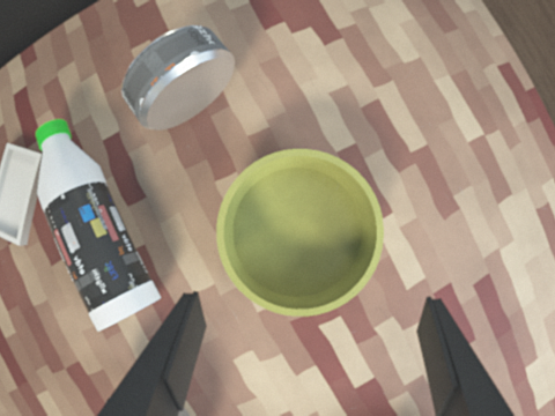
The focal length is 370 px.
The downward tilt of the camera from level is 87 deg.
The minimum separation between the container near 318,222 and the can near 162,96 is 7 centimetres.
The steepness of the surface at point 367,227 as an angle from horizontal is 88 deg.
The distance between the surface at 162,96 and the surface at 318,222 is 15 centimetres.
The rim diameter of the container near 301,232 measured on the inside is 10 centimetres.
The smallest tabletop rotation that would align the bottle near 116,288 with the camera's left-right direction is 62 deg.
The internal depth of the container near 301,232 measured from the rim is 4 centimetres.
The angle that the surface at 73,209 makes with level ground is 17 deg.
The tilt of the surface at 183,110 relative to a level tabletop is 90 deg.
